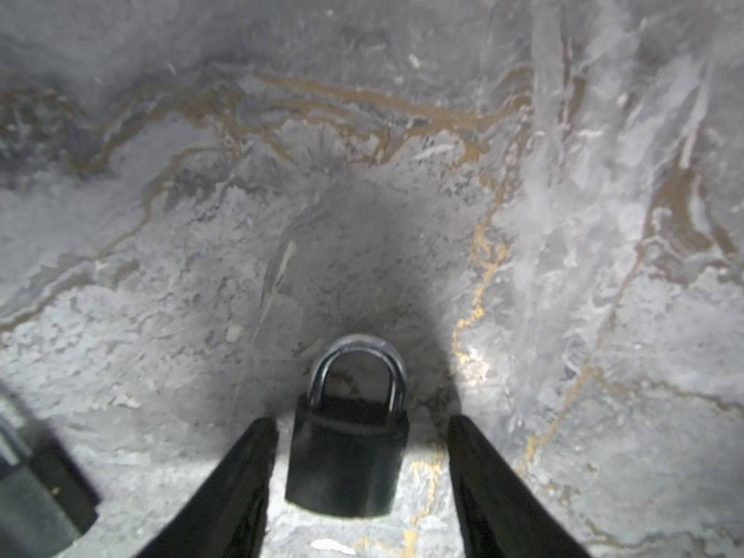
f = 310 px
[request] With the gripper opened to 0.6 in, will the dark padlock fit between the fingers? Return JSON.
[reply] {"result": false}
